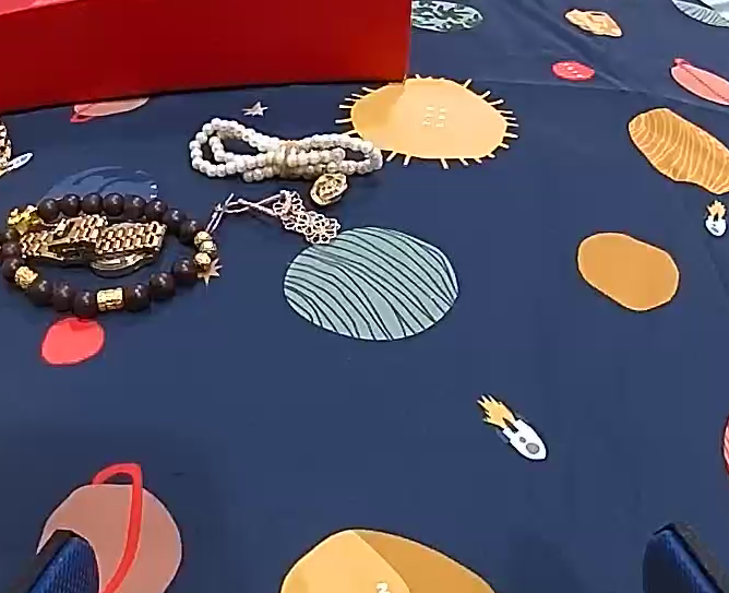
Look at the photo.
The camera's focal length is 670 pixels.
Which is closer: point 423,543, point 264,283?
Point 423,543.
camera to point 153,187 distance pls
Approximately 0.232 m.
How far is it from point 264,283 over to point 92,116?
Approximately 0.134 m.
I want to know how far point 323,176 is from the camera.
Approximately 0.229 m.
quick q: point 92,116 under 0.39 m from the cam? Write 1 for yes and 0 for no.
1
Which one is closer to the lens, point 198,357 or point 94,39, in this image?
Point 198,357.
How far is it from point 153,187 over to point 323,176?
Approximately 0.061 m.
